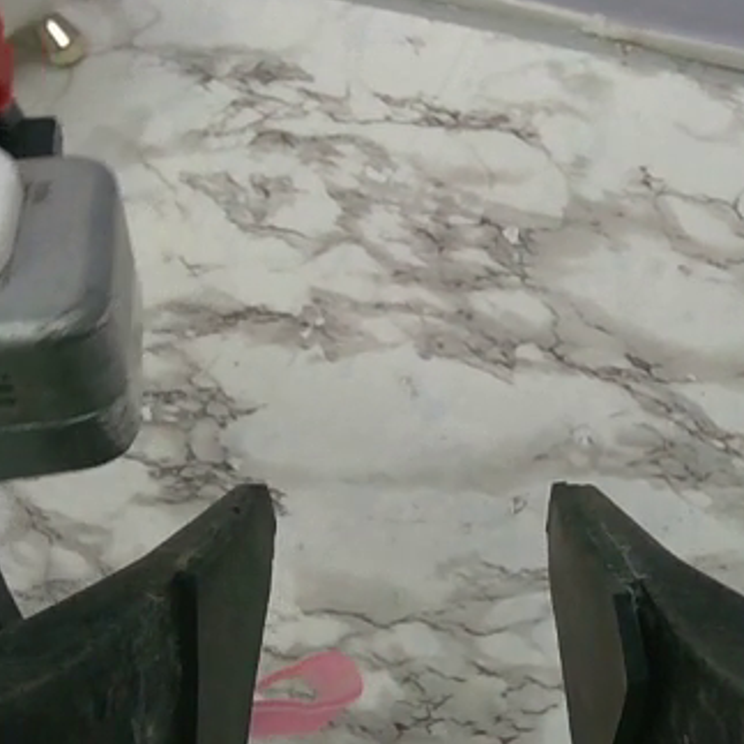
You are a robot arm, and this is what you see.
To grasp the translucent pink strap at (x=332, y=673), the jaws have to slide left.
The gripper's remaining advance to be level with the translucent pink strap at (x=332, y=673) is 6.6 cm.
